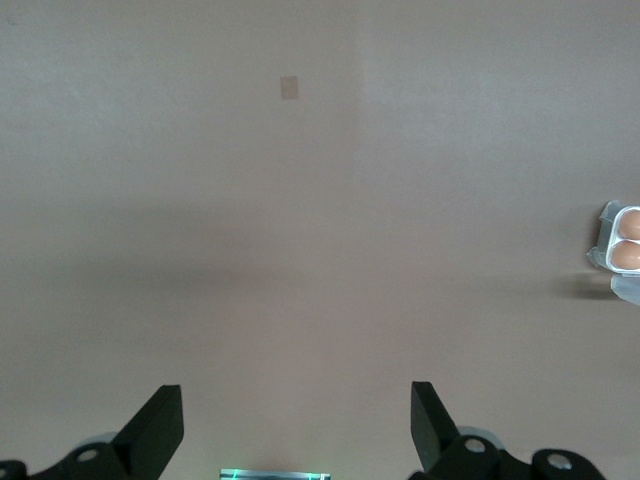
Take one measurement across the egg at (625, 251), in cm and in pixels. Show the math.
Physical size ≈ 4.0 cm
Edges: (625, 241), (625, 269)
Size in pixels = 269 - 241 = 28 px
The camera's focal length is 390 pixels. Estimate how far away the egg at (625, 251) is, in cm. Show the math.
Distance = focal length × physical size / size in pixels = 390 × 4.0 / 28 = 55.7 cm
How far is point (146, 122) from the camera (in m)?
0.54
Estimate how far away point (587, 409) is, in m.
0.66
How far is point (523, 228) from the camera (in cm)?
58.6
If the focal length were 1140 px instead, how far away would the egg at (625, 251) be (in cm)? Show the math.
Distance = focal length × physical size / size in pixels = 1140 × 4.0 / 28 = 162.9 cm
